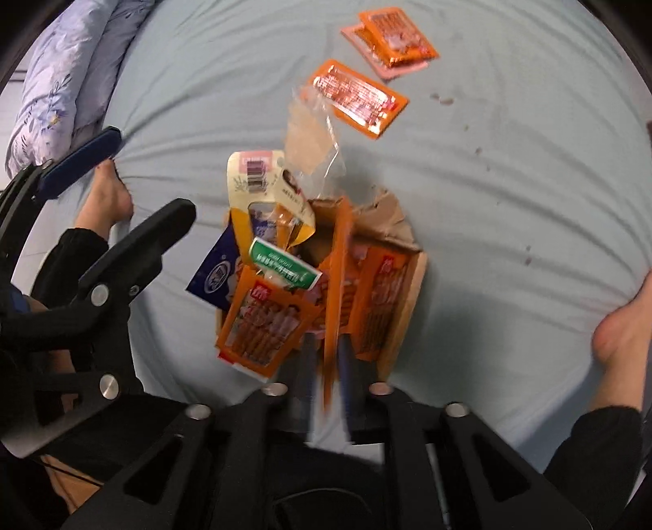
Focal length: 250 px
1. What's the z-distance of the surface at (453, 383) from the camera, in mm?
202 millimetres
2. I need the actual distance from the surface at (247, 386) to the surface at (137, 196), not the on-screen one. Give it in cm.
31.2 centimetres
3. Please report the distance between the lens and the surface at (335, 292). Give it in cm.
12.2 centimetres
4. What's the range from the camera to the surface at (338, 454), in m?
0.252 metres
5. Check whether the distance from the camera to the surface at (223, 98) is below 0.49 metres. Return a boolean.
true
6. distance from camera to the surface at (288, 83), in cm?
20.0 centimetres
